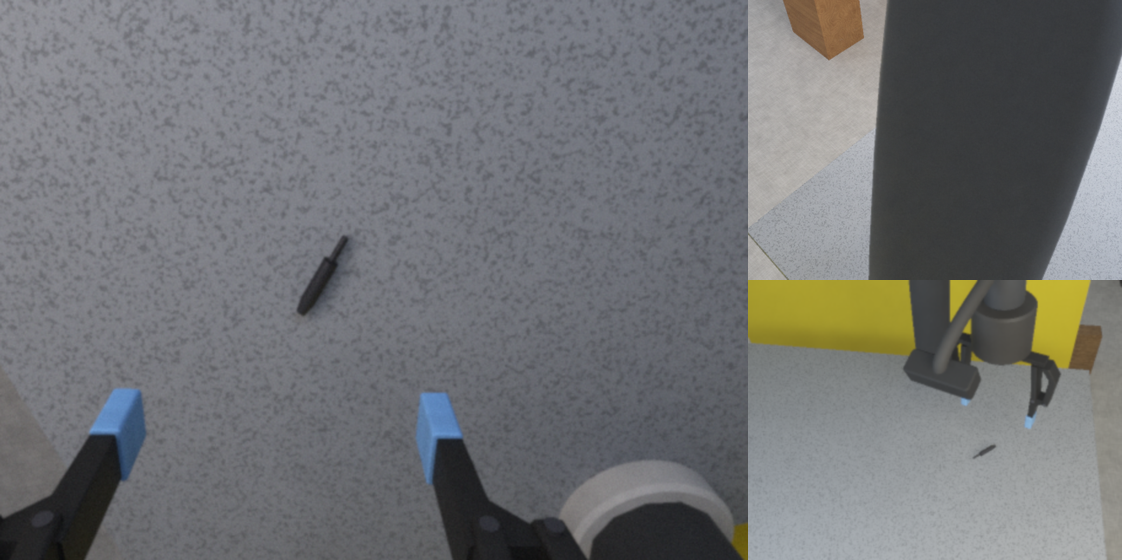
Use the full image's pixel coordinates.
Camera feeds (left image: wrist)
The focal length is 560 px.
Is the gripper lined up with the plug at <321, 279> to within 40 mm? Yes.
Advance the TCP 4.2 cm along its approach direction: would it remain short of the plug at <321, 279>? Yes.
